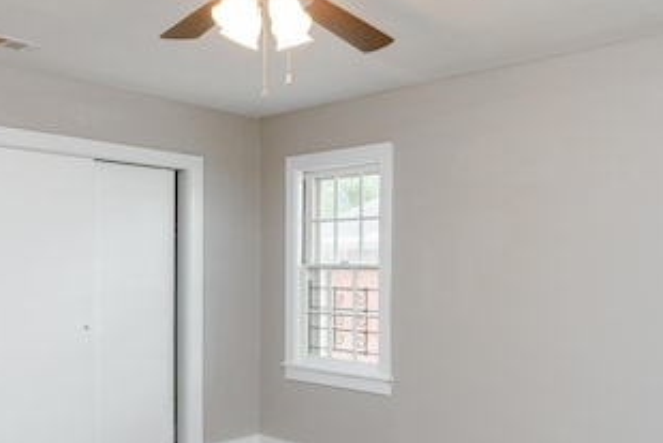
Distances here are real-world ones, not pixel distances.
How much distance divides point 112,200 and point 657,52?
3434 mm

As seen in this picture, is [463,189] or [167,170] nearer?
[463,189]

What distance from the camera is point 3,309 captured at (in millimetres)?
4064

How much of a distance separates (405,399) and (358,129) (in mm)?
1789

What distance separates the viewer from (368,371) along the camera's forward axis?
4.24 meters

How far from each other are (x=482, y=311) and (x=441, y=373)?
0.49m

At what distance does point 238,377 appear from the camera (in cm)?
496

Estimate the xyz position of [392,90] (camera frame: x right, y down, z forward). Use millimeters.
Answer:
(412, -830, 4157)

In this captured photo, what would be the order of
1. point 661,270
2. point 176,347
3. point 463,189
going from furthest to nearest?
1. point 176,347
2. point 463,189
3. point 661,270

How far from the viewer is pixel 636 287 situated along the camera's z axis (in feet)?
9.41

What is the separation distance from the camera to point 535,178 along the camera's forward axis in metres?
3.33

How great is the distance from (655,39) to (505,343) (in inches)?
68.8

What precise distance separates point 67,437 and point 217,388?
38.2 inches

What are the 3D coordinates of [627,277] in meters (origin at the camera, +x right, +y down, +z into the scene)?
(1.44, 0.27, 2.90)

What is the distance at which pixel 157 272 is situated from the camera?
4745 millimetres

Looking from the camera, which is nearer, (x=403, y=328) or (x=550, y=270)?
(x=550, y=270)

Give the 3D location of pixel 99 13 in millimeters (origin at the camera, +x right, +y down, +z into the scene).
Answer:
(-968, -899, 3141)

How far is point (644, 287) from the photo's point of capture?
2.83m

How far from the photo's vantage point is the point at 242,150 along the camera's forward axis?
200 inches

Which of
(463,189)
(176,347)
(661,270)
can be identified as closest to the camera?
(661,270)

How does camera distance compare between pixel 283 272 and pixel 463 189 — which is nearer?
pixel 463 189

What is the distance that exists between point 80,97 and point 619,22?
3.17 m

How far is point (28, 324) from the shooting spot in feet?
13.6
